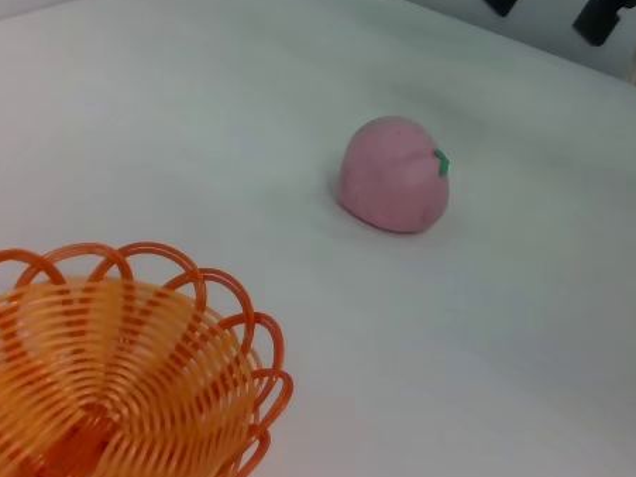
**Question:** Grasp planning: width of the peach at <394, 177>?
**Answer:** Something like 2.3in.

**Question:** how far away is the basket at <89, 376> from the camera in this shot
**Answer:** The camera is 11.7in from the basket at <89, 376>.

